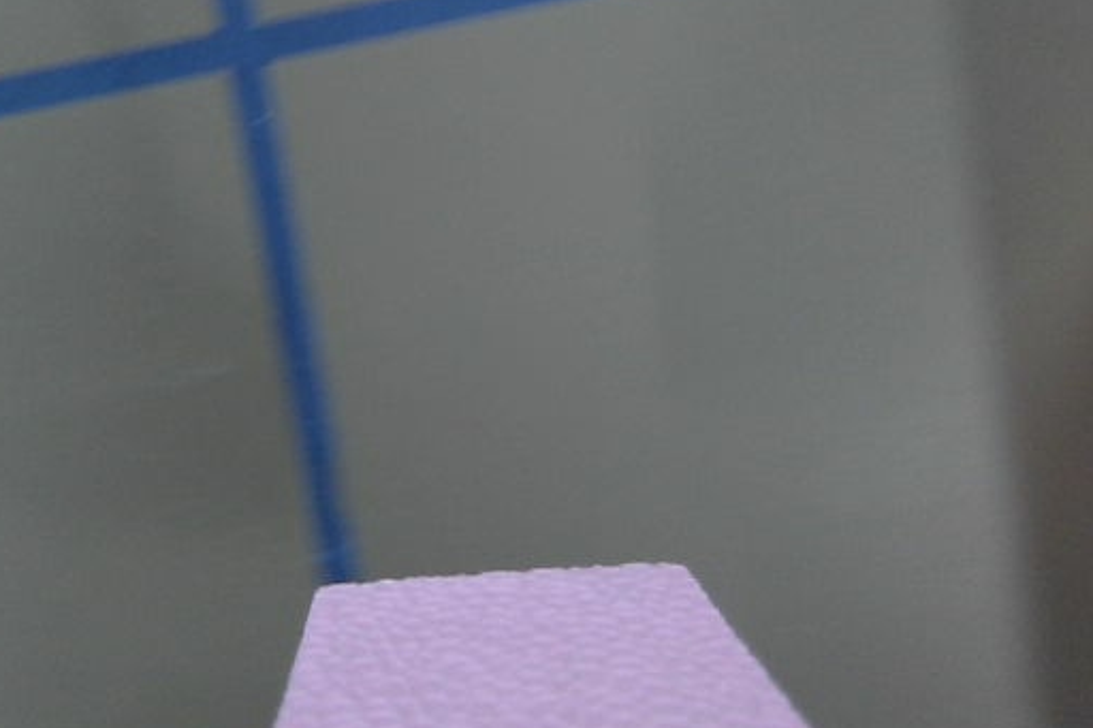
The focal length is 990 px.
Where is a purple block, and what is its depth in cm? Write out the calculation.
Position in the image: (545, 662)
Endpoints: (297, 660), (754, 660)
Span in pixels = 754 - 297 = 457 px
Physical span ≈ 5.4 cm
Depth = focal length * physical span / span in pixels = 990 * 5.4 / 457 = 11.7 cm
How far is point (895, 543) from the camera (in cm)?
28.0
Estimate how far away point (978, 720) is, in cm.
28.5
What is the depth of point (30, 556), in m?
0.269
